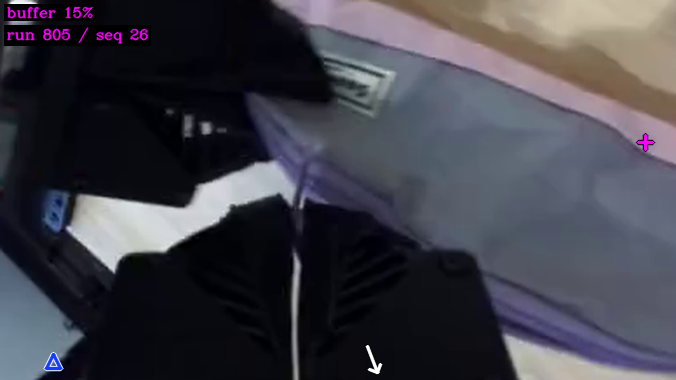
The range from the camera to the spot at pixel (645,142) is 0.246 m.
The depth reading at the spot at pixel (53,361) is 2.483 m.
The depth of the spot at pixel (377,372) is 0.122 m.
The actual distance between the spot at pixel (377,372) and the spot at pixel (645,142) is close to 0.172 m.
